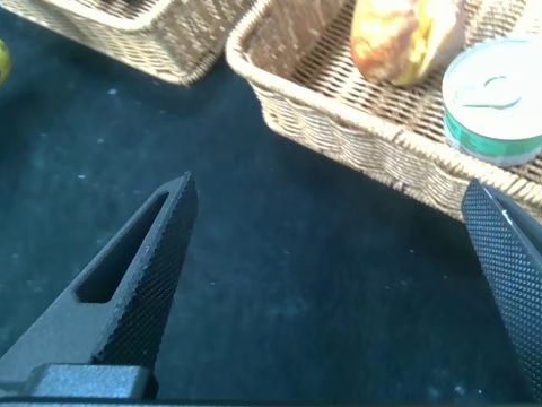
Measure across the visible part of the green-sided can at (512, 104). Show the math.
Physical size ≈ 7.1 cm
Edge pixels: (512, 37), (512, 165)
Apparent size = 165 - 37 = 128 px
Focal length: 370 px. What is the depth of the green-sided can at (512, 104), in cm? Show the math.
Depth = focal length × physical size / apparent size = 370 × 7.1 / 128 = 20.5 cm
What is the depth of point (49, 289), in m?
0.29
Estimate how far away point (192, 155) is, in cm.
29.8
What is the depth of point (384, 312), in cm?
21.2
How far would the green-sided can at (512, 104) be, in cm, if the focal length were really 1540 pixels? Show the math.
Depth = focal length × physical size / apparent size = 1540 × 7.1 / 128 = 85.4 cm
